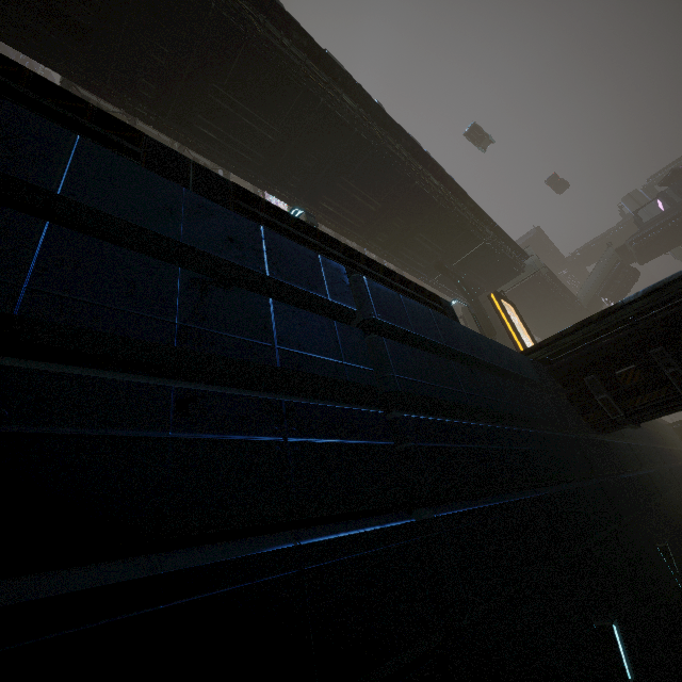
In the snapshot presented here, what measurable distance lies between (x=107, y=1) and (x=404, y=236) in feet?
48.1

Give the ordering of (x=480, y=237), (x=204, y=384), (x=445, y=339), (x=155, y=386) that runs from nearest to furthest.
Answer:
(x=155, y=386) → (x=204, y=384) → (x=445, y=339) → (x=480, y=237)

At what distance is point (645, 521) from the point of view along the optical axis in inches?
327

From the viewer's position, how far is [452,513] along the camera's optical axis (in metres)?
3.12

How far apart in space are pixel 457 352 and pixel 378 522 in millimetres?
3359

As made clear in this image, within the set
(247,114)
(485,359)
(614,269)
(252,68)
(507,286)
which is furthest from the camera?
(614,269)

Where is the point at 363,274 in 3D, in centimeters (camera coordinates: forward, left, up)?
(597, -40, 117)

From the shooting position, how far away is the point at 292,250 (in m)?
3.59

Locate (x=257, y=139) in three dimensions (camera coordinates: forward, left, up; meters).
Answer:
(13.49, 3.31, 7.99)

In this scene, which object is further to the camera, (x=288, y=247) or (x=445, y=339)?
(x=445, y=339)

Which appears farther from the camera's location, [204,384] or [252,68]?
[252,68]

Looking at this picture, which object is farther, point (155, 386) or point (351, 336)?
point (351, 336)

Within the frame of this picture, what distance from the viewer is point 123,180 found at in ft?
8.31

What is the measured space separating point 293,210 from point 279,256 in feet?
29.7

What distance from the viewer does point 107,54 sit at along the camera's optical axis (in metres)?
10.5

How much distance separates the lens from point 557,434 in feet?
21.4

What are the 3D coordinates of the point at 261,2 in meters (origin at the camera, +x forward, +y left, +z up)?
(10.80, 2.51, 10.71)

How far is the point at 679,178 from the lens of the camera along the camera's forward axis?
37.0 m

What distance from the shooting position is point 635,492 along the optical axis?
825 centimetres

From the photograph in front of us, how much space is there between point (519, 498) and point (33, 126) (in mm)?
5700

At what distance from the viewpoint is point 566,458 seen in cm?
608

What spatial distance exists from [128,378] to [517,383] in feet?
23.1

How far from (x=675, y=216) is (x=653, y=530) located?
131ft
